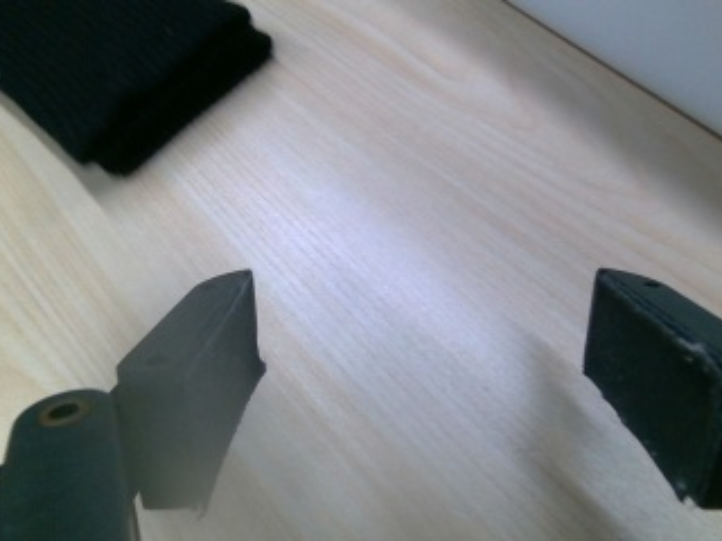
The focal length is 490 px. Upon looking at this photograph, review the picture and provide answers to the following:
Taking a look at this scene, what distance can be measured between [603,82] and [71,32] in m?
0.19

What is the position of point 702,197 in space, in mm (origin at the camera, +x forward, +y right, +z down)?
(136, 98, -21)

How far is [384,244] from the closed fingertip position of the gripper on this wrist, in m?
0.03

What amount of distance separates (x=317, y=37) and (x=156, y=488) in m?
0.16

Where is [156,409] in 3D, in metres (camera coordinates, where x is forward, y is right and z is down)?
(0.067, -0.028, 0.019)

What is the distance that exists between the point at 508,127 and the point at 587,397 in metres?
0.09

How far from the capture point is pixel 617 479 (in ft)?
0.36

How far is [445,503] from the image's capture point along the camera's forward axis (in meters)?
0.11

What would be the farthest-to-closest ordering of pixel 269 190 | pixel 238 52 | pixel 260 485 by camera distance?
pixel 238 52, pixel 269 190, pixel 260 485

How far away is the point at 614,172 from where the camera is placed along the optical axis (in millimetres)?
142

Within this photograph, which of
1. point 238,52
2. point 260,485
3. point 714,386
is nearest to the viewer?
point 714,386

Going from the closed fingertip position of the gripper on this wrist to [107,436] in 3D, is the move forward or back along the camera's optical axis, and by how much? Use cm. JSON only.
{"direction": "back", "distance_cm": 5.2}

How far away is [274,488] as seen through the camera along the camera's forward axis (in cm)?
11.7

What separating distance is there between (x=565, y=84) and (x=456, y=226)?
0.214 feet

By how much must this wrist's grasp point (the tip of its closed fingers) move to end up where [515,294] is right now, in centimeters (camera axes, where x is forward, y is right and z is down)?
(1.8, 2.9, 0.0)

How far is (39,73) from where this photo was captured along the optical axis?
0.578 ft

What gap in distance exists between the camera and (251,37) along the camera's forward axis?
0.18 metres

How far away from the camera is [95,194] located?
0.525 feet

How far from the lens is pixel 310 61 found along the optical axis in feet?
0.57

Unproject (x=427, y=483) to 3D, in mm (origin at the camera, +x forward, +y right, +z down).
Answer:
(113, 16, 50)

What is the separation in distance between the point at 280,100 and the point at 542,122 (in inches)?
3.43

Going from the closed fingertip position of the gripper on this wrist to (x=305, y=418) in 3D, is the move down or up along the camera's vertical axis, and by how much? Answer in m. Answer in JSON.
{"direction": "down", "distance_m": 0.030}

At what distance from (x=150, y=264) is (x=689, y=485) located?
13.8 cm

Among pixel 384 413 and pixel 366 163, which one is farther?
pixel 366 163

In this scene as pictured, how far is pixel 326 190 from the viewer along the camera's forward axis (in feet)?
0.49

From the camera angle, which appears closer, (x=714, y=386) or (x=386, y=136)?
(x=714, y=386)

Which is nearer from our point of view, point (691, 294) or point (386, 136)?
point (691, 294)
